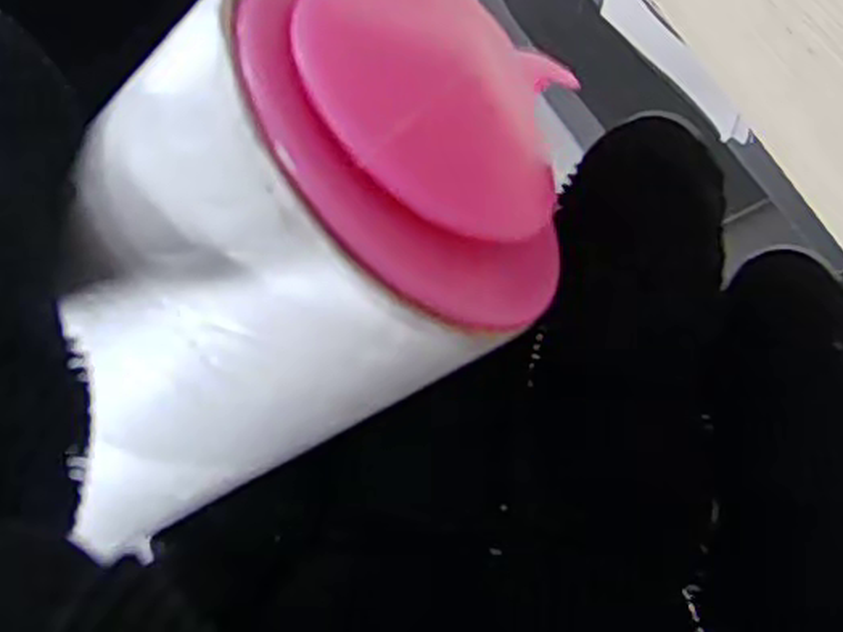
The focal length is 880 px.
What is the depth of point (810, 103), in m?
0.41
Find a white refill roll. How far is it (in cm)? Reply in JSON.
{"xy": [245, 341], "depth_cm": 9.2}
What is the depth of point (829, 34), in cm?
36.1
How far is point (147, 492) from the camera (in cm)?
10.7
